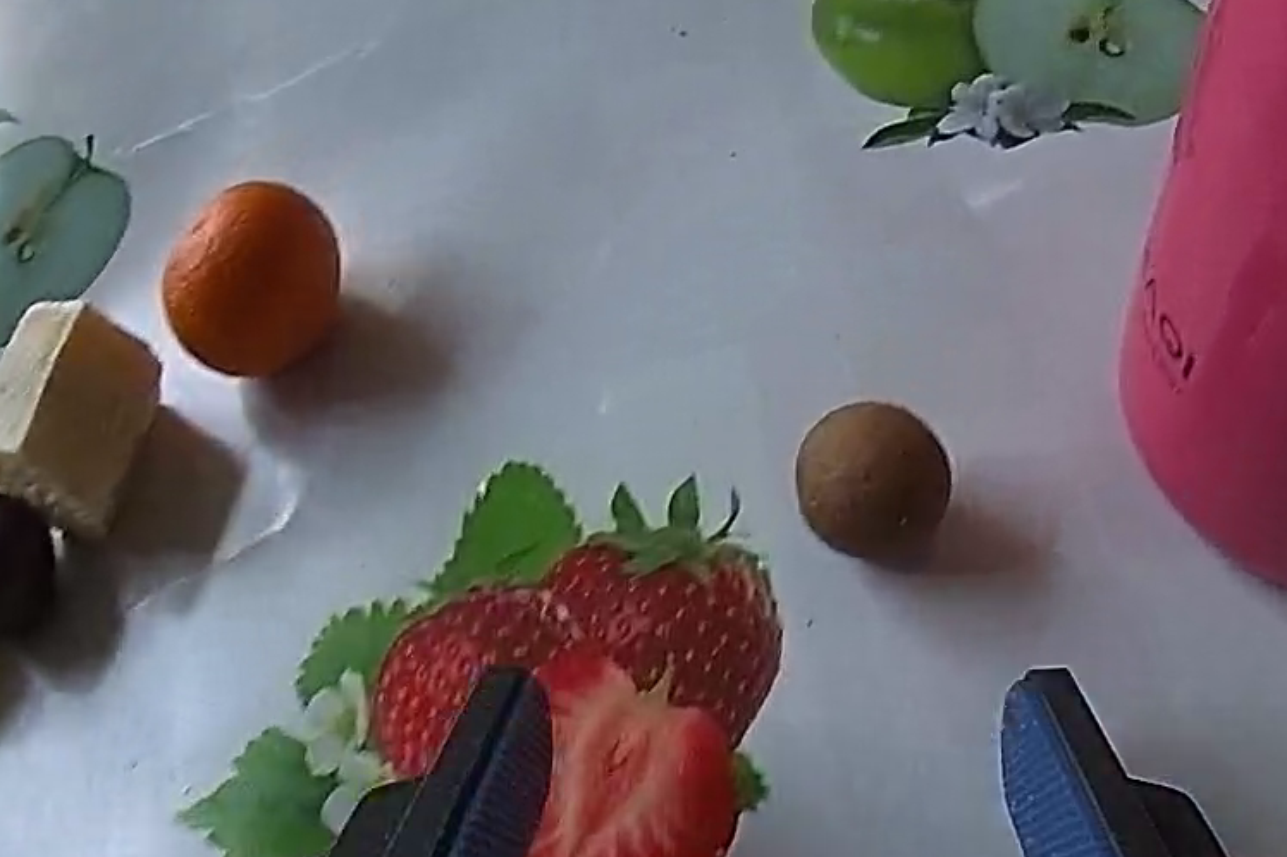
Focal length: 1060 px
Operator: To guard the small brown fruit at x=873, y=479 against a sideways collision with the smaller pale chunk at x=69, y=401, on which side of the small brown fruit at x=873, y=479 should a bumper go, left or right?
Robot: Left
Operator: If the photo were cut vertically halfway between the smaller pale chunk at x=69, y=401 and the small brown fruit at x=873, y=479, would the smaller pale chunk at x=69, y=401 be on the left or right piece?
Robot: Left
